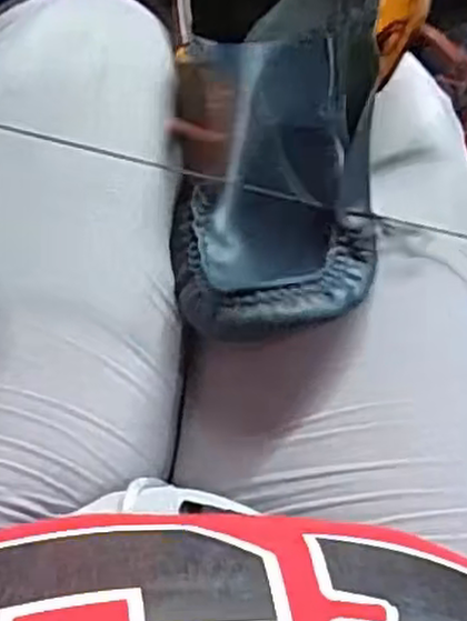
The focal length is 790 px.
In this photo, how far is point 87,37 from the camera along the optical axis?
330 mm

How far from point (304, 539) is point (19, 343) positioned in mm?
136

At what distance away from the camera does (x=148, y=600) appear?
0.20m

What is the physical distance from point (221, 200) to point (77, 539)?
17.8 centimetres

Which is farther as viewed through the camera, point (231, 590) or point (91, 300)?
point (91, 300)

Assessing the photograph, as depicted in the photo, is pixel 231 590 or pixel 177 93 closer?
pixel 231 590

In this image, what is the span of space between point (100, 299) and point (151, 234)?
3.9cm

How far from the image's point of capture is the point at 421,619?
21.1cm

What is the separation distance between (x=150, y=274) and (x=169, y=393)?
0.177 feet

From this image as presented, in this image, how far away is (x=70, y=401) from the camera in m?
0.31

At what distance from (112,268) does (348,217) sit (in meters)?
0.10

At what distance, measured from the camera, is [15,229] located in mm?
305

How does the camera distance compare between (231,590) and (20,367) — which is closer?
(231,590)

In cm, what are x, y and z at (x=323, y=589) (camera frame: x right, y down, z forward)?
(2.4, 7.6, 21.2)

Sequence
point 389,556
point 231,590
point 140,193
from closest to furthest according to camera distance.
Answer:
point 231,590
point 389,556
point 140,193

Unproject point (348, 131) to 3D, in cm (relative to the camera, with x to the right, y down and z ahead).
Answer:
(4.5, -7.0, 31.9)

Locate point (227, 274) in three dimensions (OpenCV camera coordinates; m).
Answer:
(-0.003, -0.015, 0.338)

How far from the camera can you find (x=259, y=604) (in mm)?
203

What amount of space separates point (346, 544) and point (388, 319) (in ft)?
0.40

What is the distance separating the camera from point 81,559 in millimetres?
214

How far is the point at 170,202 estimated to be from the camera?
35.0cm

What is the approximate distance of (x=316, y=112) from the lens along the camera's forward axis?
12.98 inches

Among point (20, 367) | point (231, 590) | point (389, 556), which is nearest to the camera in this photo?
point (231, 590)
